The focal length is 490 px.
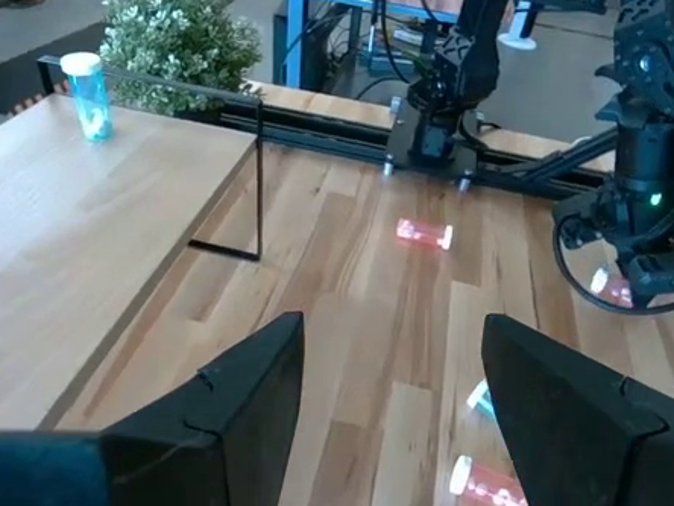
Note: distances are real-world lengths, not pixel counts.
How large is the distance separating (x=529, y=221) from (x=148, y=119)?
459mm

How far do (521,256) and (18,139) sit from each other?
1.661 ft

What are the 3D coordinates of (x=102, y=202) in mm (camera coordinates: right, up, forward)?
(-161, 34, 343)

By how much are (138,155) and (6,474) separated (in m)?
0.389

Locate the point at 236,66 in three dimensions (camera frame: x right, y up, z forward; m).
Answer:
(-0.116, 0.215, 0.570)

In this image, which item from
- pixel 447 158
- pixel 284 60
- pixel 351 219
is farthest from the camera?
pixel 284 60

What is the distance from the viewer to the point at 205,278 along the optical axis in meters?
0.501

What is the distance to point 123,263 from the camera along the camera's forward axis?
11.96 inches

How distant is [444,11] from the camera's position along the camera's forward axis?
149.0 centimetres

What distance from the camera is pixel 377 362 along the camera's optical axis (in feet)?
1.451

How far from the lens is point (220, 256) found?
1.730ft

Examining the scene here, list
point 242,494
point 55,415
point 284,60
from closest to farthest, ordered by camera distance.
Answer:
point 242,494
point 55,415
point 284,60

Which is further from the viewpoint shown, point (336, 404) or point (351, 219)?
point (351, 219)

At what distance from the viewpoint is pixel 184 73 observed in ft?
1.758

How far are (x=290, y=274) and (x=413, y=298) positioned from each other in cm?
13.0

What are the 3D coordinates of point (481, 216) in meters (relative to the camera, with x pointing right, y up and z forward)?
(0.185, 0.046, 0.618)

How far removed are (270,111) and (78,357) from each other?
1.805 feet

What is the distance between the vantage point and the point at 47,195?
34.5 cm

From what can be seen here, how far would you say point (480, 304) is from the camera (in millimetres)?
506

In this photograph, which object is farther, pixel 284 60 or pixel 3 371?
pixel 284 60

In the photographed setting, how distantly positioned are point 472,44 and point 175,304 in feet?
1.446

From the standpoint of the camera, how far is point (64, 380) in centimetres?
24.2

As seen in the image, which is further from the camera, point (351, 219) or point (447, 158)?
point (447, 158)
